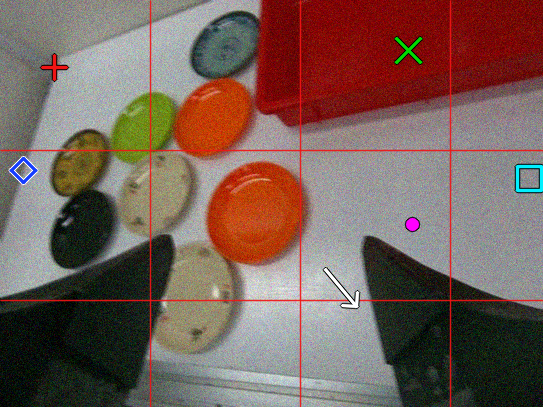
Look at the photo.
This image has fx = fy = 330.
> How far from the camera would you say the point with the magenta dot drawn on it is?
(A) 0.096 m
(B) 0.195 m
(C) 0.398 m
C
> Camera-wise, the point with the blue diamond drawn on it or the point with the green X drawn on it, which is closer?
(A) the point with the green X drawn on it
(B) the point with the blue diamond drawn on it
A
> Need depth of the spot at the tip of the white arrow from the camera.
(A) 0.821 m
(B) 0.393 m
B
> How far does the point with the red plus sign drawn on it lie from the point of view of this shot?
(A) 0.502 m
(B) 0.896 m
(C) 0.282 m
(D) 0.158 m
B
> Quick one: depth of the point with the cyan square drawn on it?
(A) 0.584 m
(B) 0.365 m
B
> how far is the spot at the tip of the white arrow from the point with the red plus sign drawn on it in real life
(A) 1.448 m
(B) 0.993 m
B
